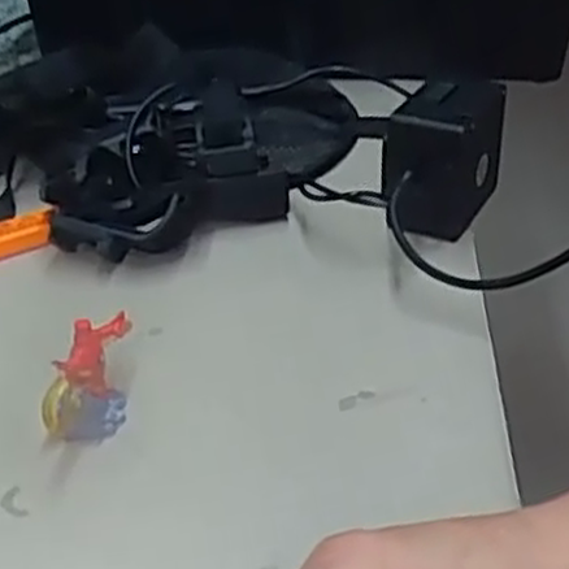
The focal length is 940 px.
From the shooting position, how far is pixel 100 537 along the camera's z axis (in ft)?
1.21

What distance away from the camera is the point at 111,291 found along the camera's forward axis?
19.85 inches

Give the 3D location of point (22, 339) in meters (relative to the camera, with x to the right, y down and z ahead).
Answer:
(-0.128, 0.027, 0.473)

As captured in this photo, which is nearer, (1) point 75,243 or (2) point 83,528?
(2) point 83,528

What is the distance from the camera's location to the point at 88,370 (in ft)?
1.32

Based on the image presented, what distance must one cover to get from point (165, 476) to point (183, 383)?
0.06 metres

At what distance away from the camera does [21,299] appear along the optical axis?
50.6cm

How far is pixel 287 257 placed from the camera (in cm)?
54.0

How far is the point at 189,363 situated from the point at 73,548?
0.12m

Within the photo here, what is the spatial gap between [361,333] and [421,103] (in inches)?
5.76

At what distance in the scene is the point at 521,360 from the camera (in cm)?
129.9

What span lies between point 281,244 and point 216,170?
5.7 centimetres

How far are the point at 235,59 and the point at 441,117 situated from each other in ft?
0.83

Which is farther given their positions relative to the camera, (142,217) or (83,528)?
(142,217)

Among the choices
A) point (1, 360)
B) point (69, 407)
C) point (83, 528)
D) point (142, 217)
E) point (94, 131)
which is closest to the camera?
point (83, 528)

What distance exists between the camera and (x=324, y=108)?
69.0 centimetres

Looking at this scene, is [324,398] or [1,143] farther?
[1,143]

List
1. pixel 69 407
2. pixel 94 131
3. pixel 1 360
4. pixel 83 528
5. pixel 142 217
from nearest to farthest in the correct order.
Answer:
1. pixel 83 528
2. pixel 69 407
3. pixel 1 360
4. pixel 142 217
5. pixel 94 131

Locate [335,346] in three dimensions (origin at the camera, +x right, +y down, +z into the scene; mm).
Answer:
(25, 30, 457)

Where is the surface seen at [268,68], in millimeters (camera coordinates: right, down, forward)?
(-12, -164, 718)

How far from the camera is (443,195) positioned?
0.54 meters

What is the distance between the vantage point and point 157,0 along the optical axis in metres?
0.70

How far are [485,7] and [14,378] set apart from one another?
0.45 m
